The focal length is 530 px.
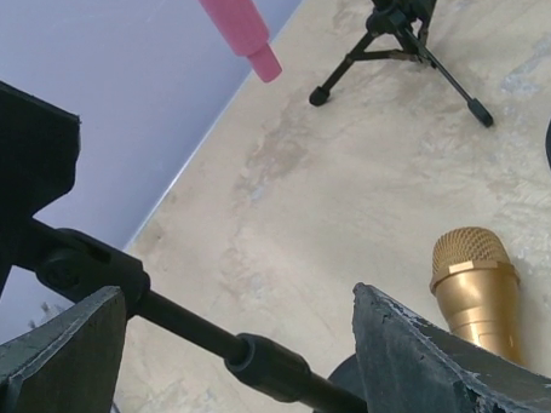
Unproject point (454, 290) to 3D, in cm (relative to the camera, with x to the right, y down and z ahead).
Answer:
(10.2, 4.8, 30.6)

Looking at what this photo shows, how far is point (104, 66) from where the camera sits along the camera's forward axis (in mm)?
633

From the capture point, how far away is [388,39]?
21.12 inches

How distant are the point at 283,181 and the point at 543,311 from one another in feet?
0.89

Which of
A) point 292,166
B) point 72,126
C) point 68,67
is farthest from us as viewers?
point 68,67

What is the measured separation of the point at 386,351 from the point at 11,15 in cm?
59.8

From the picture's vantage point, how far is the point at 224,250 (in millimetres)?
527

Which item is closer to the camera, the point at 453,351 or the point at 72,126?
the point at 453,351

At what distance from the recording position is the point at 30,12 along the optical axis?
1.882 feet

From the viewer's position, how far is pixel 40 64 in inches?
23.34

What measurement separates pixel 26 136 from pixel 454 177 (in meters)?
0.33

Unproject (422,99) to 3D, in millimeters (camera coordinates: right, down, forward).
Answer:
(125, -91, 468)

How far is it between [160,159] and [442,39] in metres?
0.38

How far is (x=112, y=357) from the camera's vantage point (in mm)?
124

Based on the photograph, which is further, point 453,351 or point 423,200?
point 423,200

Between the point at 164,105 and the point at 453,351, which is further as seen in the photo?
the point at 164,105

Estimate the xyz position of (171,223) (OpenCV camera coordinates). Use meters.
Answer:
(-0.124, 0.020, 0.614)

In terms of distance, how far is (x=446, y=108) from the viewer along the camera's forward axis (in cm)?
44.5

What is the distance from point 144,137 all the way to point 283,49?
0.21 meters

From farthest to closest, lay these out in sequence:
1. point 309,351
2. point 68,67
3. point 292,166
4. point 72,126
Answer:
point 68,67 → point 292,166 → point 309,351 → point 72,126

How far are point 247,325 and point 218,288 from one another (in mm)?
62

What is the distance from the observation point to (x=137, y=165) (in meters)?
0.69

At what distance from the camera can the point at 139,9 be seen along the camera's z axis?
638mm
